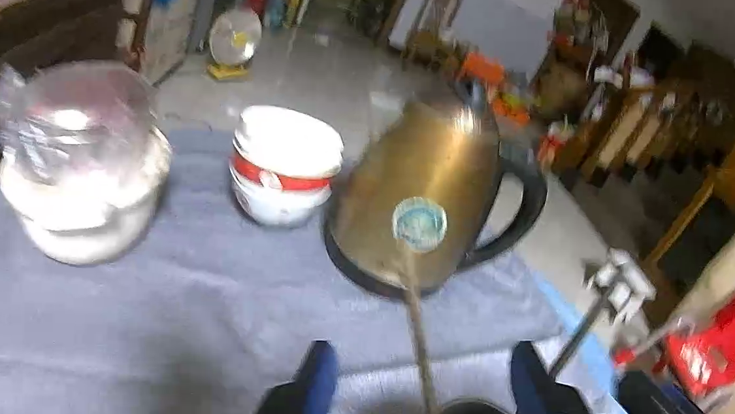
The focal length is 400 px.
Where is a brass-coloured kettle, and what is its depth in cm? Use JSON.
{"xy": [422, 186], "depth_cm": 37.7}
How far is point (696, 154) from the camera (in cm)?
296.4
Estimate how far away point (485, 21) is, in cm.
406.0
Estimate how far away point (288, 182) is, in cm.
38.3
